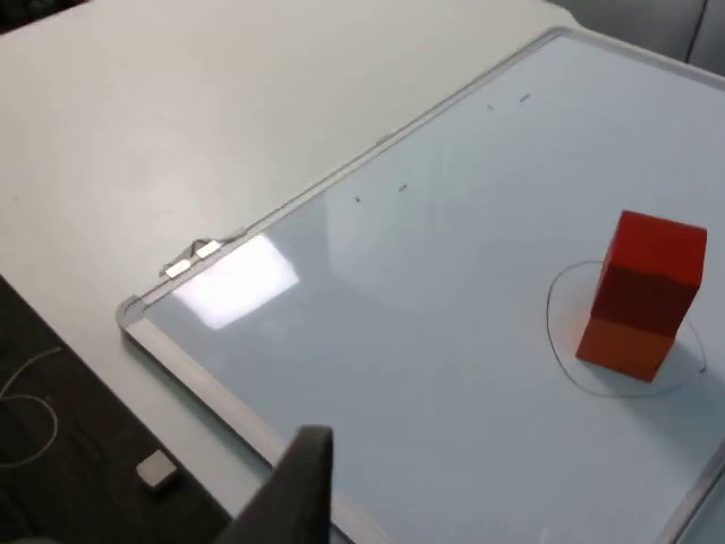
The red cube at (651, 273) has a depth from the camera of 15.3 inches.
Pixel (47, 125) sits 27.8 inches from the camera.
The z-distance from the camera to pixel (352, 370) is 18.7 inches.
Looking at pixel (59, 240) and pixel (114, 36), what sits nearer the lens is pixel (59, 240).
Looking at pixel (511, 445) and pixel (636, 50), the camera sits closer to pixel (511, 445).
